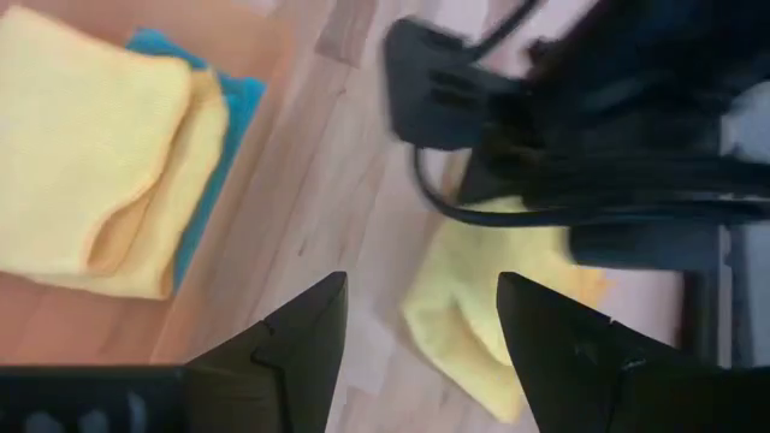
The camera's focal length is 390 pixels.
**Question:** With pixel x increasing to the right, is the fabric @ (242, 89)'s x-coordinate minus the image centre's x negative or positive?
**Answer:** negative

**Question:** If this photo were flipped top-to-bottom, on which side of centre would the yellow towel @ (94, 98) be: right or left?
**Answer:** left

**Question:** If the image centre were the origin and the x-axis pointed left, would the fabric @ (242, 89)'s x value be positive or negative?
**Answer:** positive

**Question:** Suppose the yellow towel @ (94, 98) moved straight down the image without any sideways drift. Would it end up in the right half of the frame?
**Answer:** no

